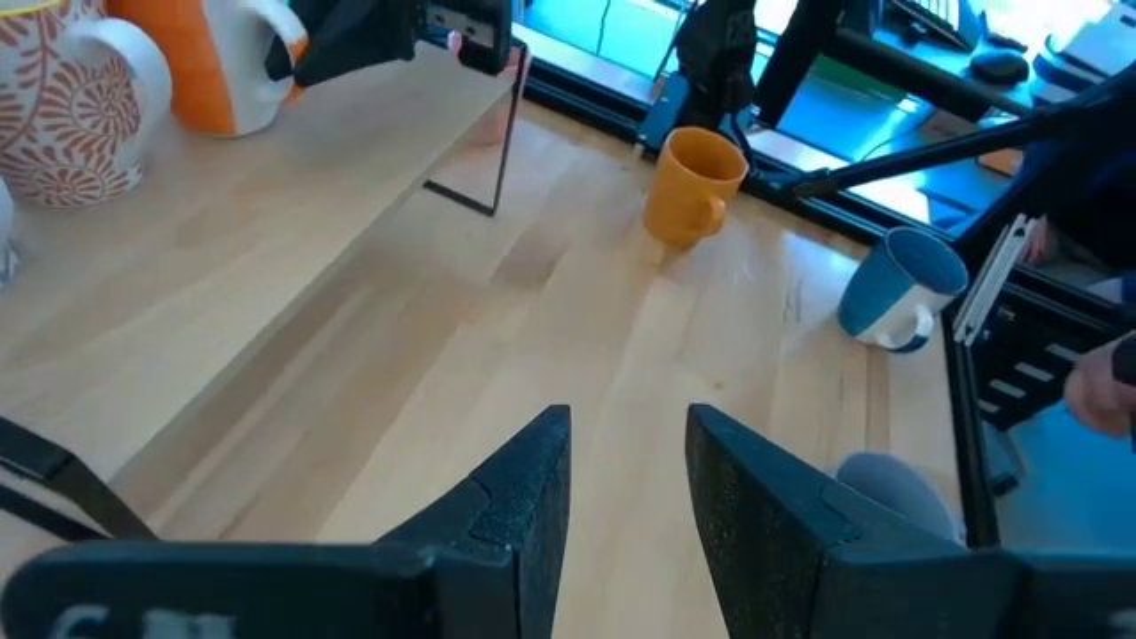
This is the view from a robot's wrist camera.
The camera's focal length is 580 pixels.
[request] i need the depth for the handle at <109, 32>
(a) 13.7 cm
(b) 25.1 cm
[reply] b
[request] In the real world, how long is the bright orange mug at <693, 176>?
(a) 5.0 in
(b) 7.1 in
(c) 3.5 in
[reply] a
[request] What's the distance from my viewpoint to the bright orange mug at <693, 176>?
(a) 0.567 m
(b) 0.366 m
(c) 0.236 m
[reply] a
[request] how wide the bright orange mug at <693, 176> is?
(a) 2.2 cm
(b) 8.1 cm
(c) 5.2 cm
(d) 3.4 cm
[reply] b
